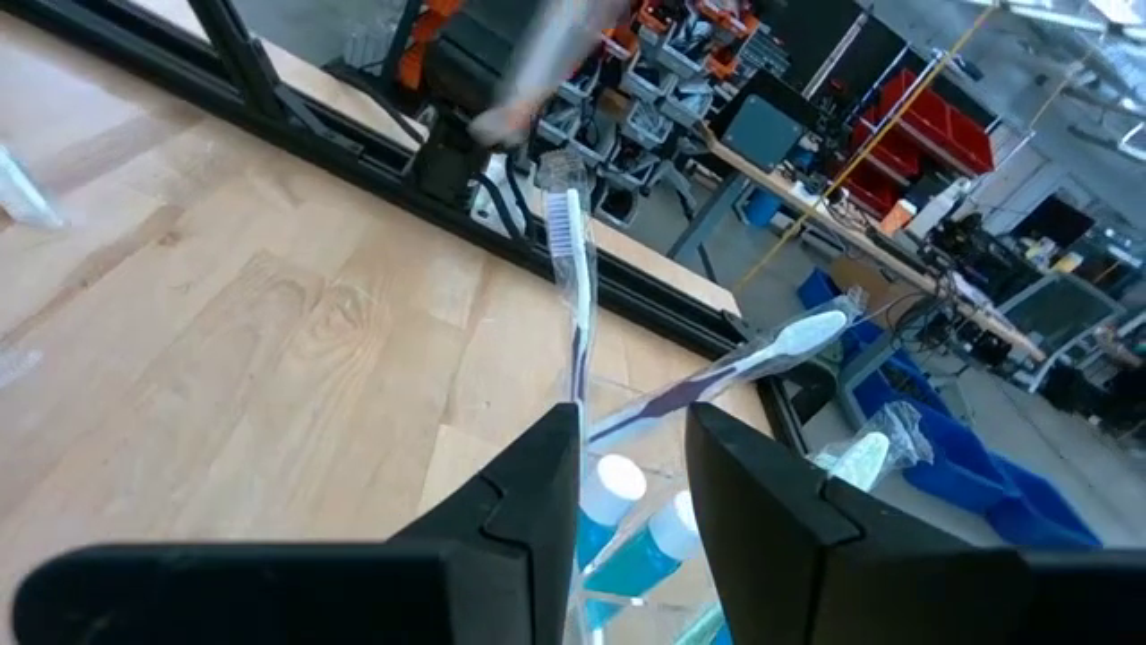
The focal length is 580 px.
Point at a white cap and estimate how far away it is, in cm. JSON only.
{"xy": [615, 486], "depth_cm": 23.2}
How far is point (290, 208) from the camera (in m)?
0.411
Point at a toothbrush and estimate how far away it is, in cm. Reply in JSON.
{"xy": [813, 330], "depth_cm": 26.5}
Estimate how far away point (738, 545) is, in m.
0.080
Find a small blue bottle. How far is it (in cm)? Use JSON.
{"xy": [650, 556], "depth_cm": 25.2}
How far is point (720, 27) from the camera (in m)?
1.847
